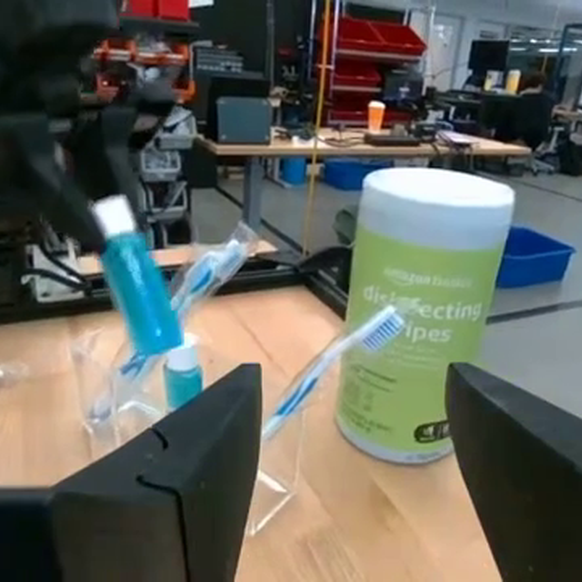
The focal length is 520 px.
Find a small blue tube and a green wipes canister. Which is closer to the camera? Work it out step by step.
Small blue tube: at (133, 277), depth ≈ 28.9 cm
Green wipes canister: at (435, 212), depth ≈ 32.7 cm
Compare the depths: 28.9 < 32.7
Closer to the camera: small blue tube
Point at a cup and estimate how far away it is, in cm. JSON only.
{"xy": [377, 107], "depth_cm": 283.0}
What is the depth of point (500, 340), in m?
2.422
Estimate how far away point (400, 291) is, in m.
0.353
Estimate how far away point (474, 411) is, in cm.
9.2
